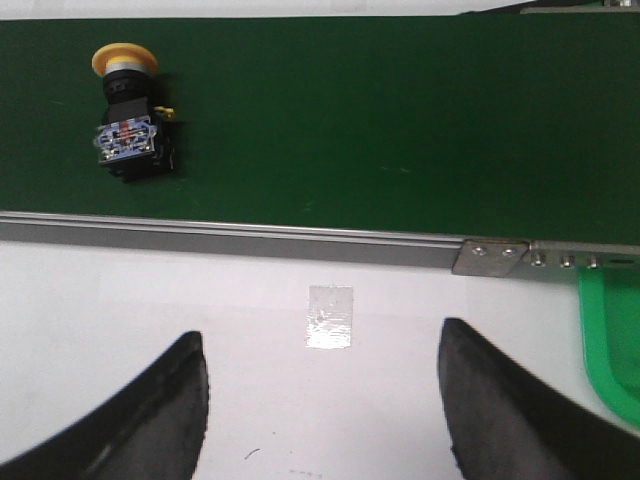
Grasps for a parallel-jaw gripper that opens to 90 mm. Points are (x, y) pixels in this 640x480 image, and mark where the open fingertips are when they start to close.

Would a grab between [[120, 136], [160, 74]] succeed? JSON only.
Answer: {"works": false, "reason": "too_narrow"}

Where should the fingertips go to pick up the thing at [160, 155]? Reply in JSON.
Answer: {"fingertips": [[98, 116], [185, 110]]}

